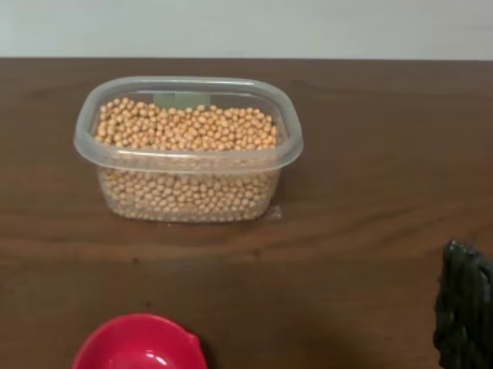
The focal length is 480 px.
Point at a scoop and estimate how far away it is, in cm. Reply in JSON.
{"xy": [137, 359], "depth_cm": 23.8}
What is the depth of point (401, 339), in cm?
27.2
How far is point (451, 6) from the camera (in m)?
0.604
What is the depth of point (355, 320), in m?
0.283
